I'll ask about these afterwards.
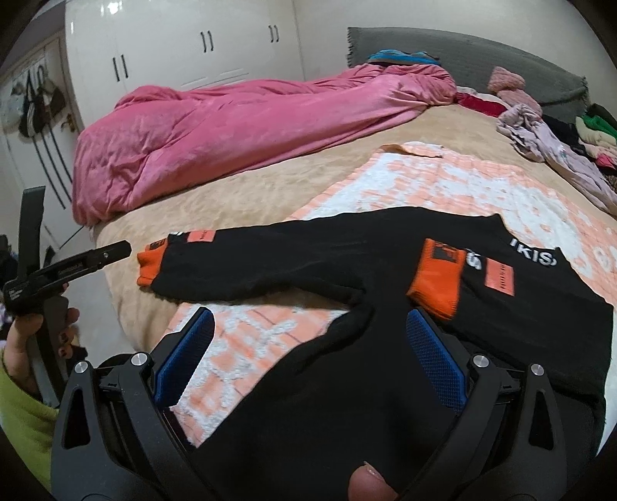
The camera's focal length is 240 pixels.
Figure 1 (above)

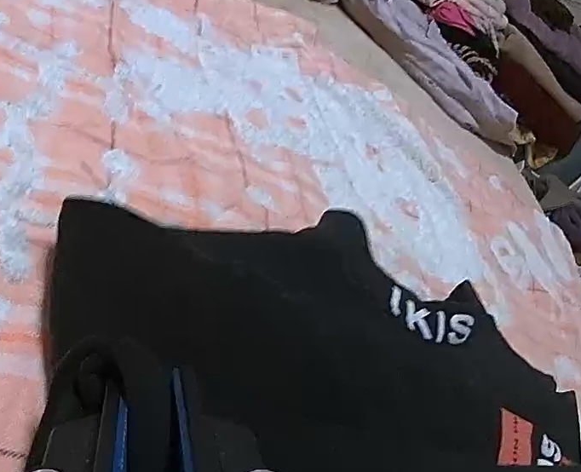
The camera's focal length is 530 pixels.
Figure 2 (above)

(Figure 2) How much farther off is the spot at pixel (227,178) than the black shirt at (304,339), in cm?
Around 8.5 cm deeper.
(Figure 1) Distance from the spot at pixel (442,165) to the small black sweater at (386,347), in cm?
They're about 43.6 cm apart.
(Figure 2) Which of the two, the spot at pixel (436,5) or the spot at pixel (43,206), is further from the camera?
The spot at pixel (436,5), by depth.
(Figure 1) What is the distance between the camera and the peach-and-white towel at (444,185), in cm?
Estimated at 38.1 cm.
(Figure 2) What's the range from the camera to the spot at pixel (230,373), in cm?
15.6 cm.
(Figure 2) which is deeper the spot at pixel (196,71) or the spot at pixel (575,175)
My answer is the spot at pixel (575,175).
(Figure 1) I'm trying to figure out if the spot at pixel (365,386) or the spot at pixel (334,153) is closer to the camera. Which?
The spot at pixel (365,386).
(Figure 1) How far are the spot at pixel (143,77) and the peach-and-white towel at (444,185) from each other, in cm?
It's about 204.6 cm.
